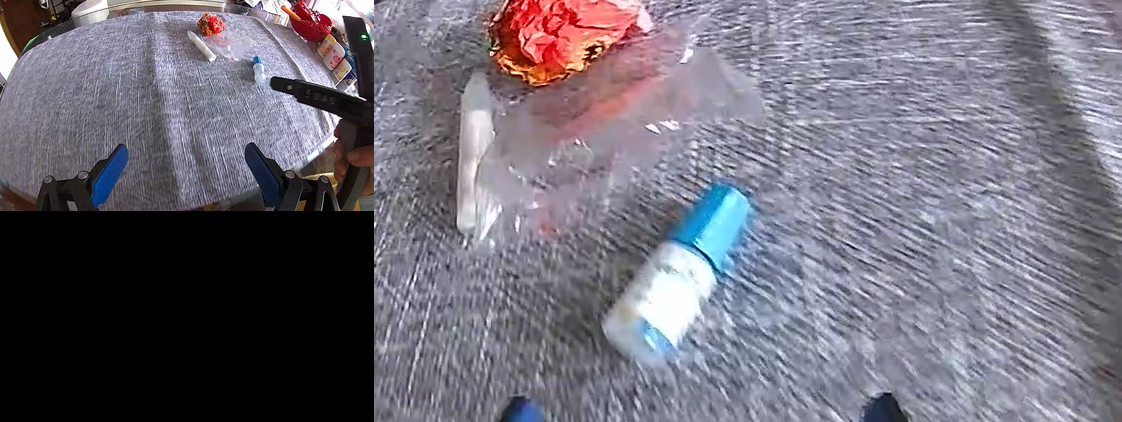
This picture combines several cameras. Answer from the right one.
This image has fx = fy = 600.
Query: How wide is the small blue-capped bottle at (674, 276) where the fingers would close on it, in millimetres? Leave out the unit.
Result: 20
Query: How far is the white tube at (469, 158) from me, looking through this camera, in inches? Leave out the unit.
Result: 8.6
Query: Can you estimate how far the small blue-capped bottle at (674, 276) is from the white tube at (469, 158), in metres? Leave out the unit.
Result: 0.111
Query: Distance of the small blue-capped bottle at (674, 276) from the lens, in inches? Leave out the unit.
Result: 6.3
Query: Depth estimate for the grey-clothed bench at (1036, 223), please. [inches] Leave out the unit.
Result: 6.4
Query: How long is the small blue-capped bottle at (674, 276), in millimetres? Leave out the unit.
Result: 59
